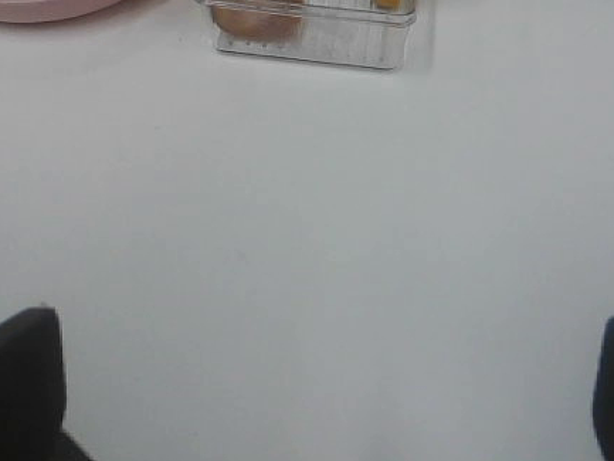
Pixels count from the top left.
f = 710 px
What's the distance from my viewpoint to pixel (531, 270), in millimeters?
Around 367 millimeters
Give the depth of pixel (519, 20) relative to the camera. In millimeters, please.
Around 462 millimeters
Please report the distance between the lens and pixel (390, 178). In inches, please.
Around 15.6 inches
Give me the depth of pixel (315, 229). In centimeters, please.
Around 38.1 centimeters
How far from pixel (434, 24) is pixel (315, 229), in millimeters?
Around 177 millimeters
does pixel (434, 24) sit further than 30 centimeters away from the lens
Yep
